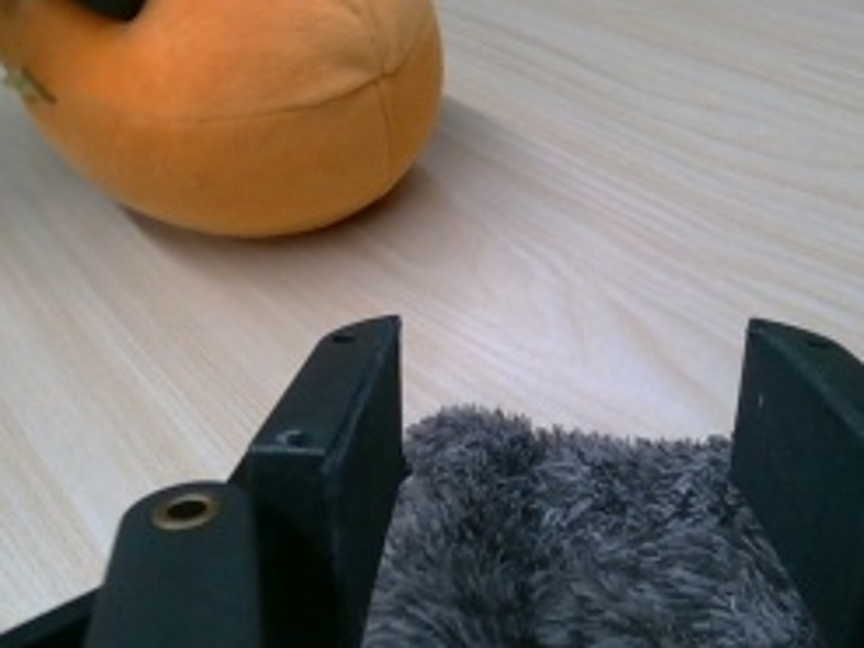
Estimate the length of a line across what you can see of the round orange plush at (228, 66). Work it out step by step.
Physical span ≈ 13.8 cm
Edges: (5, 66), (438, 66)
Span in the image = 438 - 5 = 433 px
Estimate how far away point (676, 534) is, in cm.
14.9
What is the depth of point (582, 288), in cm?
24.2
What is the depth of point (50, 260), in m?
0.278
